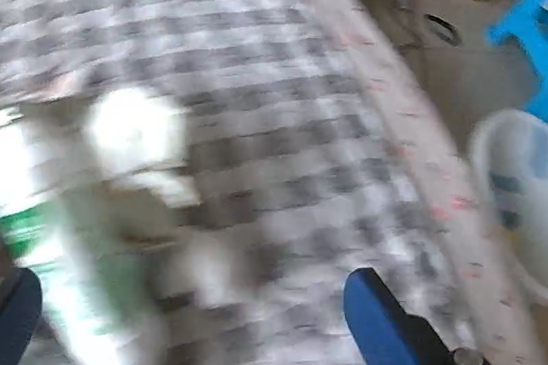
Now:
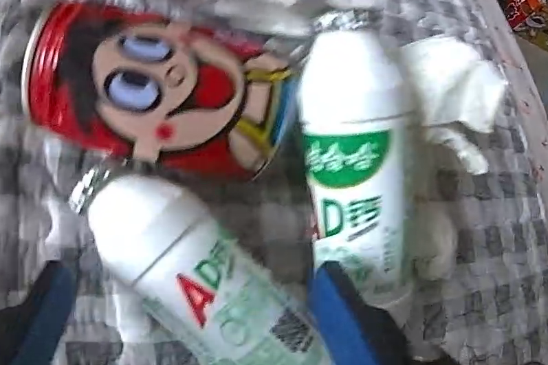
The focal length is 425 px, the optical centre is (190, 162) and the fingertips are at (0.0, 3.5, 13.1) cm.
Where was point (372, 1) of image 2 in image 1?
[155, 45]
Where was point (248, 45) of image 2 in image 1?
out of view
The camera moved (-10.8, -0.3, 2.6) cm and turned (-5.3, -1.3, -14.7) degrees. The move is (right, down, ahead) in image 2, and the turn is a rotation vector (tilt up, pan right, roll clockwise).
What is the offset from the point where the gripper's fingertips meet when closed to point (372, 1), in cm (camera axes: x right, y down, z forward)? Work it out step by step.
In image 1: (155, 45)
Lens distortion: too large to triangulate
Estimated depth ≈ 23.4 cm
Right of the camera ≈ 11.3 cm
Down from the camera ≈ -10.1 cm
From the fingertips = (right, down, depth) - fingertips = (11.3, -10.1, 23.4) - (0.0, 3.5, 13.1) = (11.3, -13.6, 10.3) cm
Between the fingers? no
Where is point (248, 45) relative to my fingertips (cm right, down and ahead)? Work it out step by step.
In image 1: out of view, so can't triangulate
Estimated depth ≈ 13.7 cm
Right of the camera = (x - centre x) × depth / focal length = (248 - 190) × 13.7 / 425 = 1.9 cm
Down from the camera = (y - centre y) × depth / focal length = (45 - 162) × 13.7 / 425 = -3.8 cm
From the fingertips = (right, down, depth) - fingertips = (1.9, -3.8, 13.7) - (0.0, 3.5, 13.1) = (1.9, -7.3, 0.6) cm
Between the fingers? no
